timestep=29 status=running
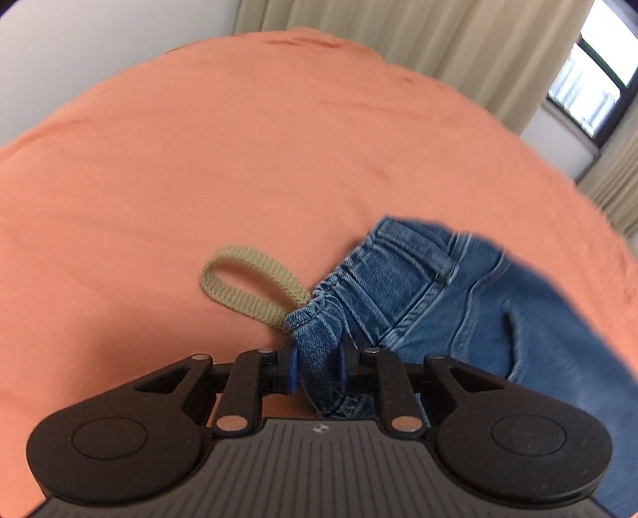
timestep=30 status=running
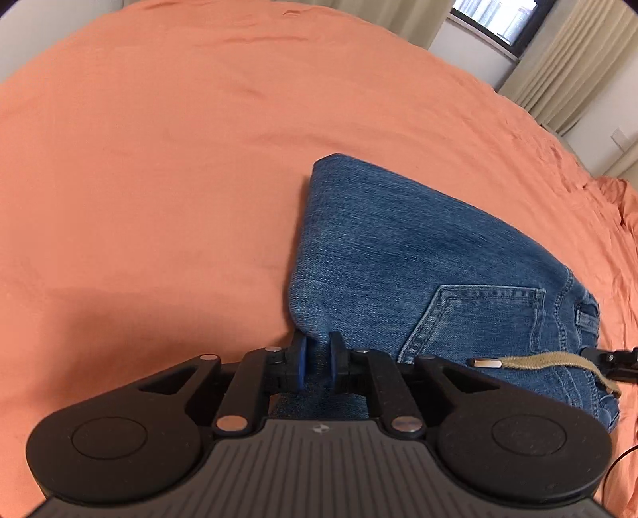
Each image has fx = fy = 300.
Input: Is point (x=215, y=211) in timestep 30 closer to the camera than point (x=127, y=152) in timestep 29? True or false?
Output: True
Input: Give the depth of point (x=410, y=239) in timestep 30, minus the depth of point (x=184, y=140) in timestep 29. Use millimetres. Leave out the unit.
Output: -47
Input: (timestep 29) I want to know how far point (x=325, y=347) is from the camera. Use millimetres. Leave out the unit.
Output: 130
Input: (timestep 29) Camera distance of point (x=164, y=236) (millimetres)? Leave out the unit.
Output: 154
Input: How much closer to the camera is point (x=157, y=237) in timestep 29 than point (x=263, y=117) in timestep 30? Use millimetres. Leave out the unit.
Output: 44
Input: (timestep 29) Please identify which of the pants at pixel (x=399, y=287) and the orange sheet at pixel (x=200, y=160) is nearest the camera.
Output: pants
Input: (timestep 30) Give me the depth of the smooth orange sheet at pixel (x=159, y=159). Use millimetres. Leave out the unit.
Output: 147
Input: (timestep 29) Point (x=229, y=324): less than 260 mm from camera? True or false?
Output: True
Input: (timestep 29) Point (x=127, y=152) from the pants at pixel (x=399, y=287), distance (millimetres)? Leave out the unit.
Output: 207
